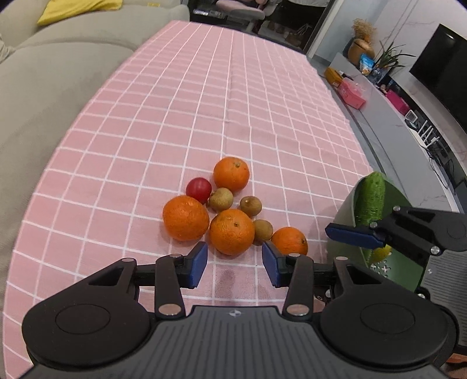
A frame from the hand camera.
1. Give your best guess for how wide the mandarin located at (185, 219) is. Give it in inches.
It's about 1.7 in across.
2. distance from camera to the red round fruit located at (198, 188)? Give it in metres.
0.235 m or so.
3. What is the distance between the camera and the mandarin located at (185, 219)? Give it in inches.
Looks like 7.6 in.
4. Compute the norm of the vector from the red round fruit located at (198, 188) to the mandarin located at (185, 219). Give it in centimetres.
Close to 5.1 cm.
